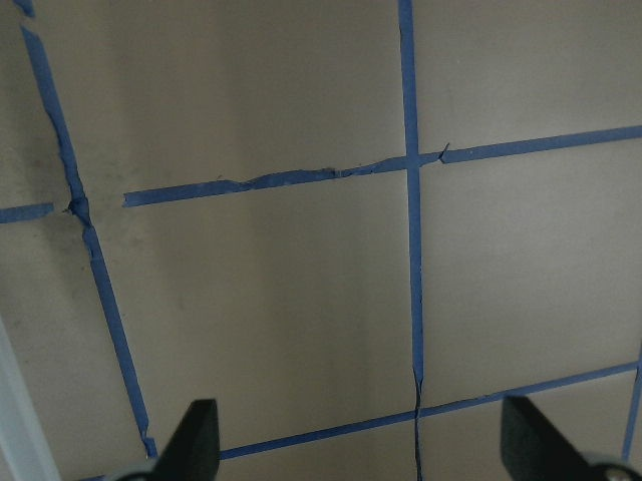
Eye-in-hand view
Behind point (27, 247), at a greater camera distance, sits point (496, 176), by 51 millimetres.
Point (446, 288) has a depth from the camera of 397 millimetres.
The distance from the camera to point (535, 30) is 338 millimetres.
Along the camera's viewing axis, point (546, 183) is 382 millimetres out.
